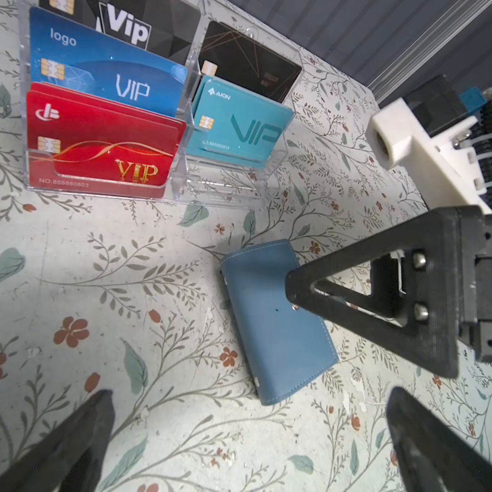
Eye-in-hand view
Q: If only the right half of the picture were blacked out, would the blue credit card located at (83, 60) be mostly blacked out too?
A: no
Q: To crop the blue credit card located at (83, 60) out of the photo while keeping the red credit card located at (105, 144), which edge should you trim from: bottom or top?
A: top
